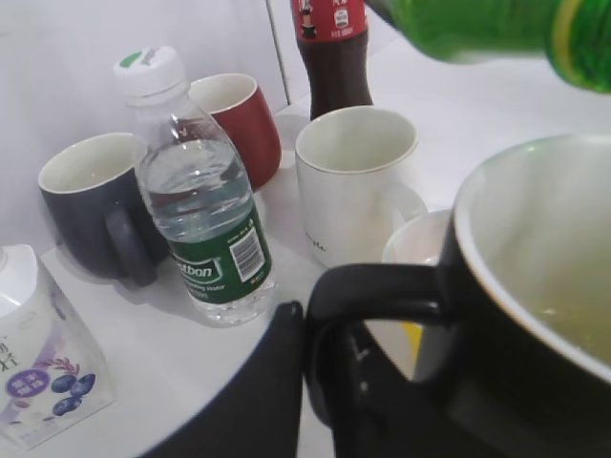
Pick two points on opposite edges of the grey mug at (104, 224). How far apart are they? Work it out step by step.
Actual span ≈ 11.3 cm
Endpoints: (85, 139), (118, 280)
Span in the image = √((118 - 85)² + (280 - 139)²) = 145 px
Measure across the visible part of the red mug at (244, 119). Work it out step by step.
Actual span ≈ 10.8 cm
Endpoints: (214, 75), (277, 168)
Span in the image = √((277 - 214)² + (168 - 75)²) = 112 px
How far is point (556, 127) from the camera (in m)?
0.43
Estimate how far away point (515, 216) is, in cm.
12.7
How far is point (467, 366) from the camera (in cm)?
9.3
